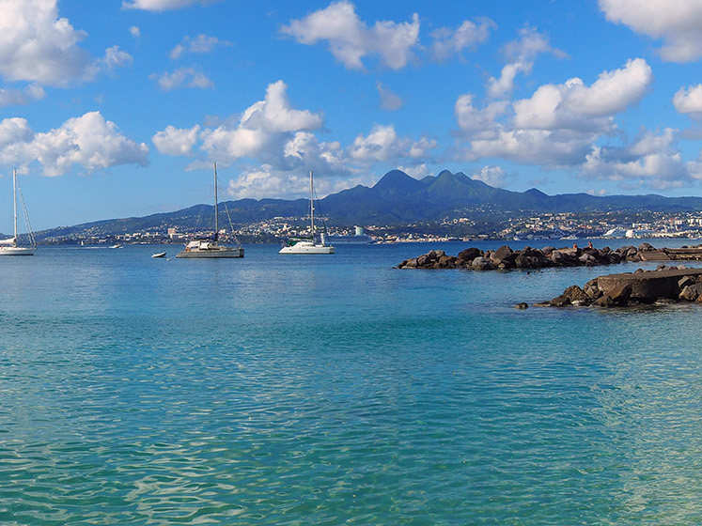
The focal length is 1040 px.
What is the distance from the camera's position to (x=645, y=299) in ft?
120

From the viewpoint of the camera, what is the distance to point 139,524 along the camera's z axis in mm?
9462

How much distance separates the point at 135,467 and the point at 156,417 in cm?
317

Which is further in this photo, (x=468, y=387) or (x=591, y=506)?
(x=468, y=387)

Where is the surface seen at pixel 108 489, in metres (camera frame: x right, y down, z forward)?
(-2.46, 2.31, 10.74)

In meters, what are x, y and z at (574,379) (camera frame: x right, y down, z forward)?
(3.92, 2.03, 18.12)

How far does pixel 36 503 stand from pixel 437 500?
12.7ft

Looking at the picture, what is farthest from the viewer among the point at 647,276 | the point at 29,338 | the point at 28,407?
the point at 647,276

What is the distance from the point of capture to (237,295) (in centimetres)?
5004

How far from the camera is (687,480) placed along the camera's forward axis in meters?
10.7

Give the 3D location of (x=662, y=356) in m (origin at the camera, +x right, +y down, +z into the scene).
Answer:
(6.44, 1.93, 21.33)

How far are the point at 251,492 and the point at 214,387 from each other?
7.53 metres

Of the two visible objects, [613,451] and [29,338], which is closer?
[613,451]

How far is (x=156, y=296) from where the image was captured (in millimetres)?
50344

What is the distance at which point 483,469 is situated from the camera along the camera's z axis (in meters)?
11.3

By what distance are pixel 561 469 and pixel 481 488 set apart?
4.16ft

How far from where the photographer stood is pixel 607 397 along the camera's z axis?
52.7 ft

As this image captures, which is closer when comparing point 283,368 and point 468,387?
point 468,387

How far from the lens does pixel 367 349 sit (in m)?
23.9

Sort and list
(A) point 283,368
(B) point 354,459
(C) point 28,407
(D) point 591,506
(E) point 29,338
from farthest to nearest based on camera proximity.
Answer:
(E) point 29,338 → (A) point 283,368 → (C) point 28,407 → (B) point 354,459 → (D) point 591,506

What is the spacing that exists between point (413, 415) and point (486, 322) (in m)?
16.0

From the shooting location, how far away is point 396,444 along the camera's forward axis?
12699 mm

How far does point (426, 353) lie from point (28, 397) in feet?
29.1
